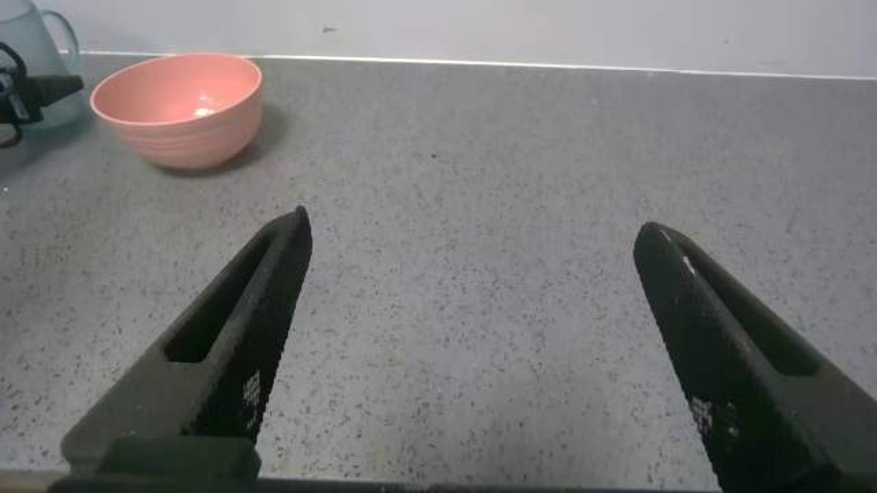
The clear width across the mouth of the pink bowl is 136 mm.
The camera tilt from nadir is 45°.
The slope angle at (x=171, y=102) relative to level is 57°.
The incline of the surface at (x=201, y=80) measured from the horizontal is 58°.
